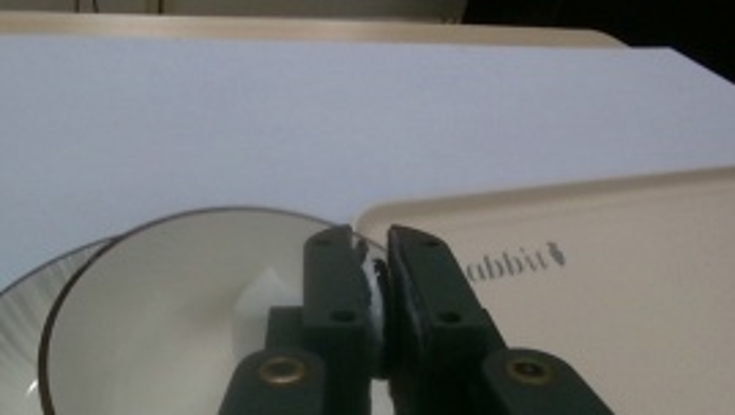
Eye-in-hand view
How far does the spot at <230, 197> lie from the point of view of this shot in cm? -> About 31.5 centimeters
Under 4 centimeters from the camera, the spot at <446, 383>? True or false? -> False
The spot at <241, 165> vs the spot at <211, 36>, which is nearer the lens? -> The spot at <241, 165>
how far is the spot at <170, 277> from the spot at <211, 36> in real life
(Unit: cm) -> About 39.1 centimeters
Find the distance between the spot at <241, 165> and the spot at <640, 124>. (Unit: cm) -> About 36.8 centimeters
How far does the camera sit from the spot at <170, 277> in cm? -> About 17.9 centimeters
